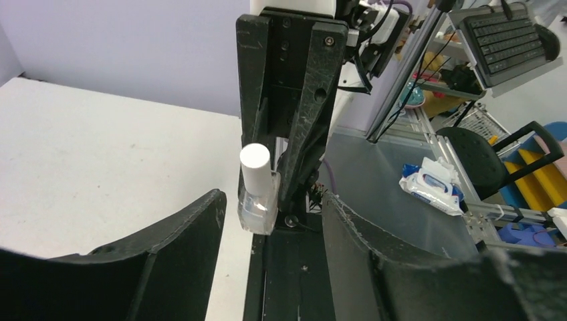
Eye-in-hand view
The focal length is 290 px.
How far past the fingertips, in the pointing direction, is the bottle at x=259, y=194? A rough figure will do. Roughly 0.01 m.
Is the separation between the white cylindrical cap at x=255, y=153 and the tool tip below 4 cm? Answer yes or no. yes
